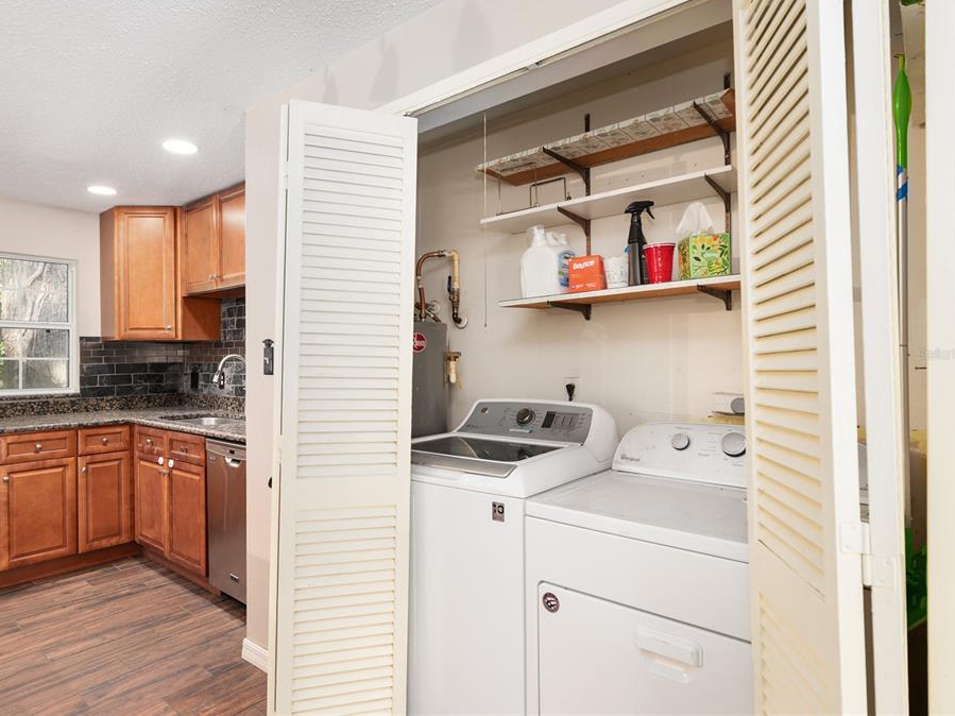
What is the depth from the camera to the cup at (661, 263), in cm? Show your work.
Edge pixels: (658, 243), (658, 283)
Actual size across the line of sight ~ 12.4 cm
Size in pixels = 283 - 243 = 40 px
Focal length ~ 540 px
Depth = focal length * actual size / size in pixels = 540 * 12.4 / 40 = 167.4 cm
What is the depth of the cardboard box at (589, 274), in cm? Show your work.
Edge pixels: (567, 274), (605, 274)
Actual size across the line of sight ~ 13.1 cm
Size in pixels = 605 - 567 = 38 px
Depth = focal length * actual size / size in pixels = 540 * 13.1 / 38 = 186.2 cm
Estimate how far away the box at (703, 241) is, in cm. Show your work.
Edge pixels: (700, 202), (700, 279)
Actual size across the line of sight ~ 23.0 cm
Size in pixels = 279 - 202 = 77 px
Depth = focal length * actual size / size in pixels = 540 * 23.0 / 77 = 161.3 cm
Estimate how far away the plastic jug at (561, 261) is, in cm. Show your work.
Edge pixels: (548, 231), (565, 291)
Actual size across the line of sight ~ 22.6 cm
Size in pixels = sqrt((565 - 548)**2 + (291 - 231)**2) = 62 px
Depth = focal length * actual size / size in pixels = 540 * 22.6 / 62 = 196.8 cm
